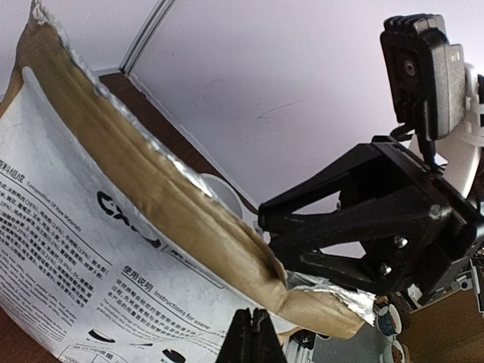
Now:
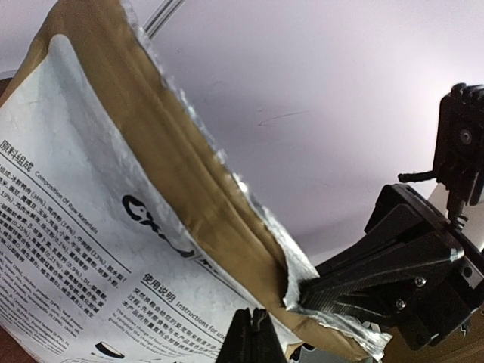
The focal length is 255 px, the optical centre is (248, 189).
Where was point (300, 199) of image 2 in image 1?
hidden
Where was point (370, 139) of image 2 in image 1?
[372, 122]
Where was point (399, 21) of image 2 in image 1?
out of view
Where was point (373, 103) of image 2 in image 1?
[371, 84]
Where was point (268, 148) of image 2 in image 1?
[271, 140]
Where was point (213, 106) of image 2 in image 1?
[212, 104]
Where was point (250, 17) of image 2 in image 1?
[238, 13]
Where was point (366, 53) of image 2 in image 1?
[358, 34]
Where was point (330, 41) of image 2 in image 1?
[320, 26]
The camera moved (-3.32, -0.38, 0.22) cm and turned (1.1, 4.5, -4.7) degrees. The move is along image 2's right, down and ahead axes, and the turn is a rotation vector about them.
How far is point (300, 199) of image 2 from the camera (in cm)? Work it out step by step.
In image 1: hidden, so can't triangulate
Depth by eye ~ 64.6 cm
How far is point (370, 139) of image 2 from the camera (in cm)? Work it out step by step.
In image 1: (372, 122)
Lens distortion: too large to triangulate
Depth by eye ~ 53.6 cm
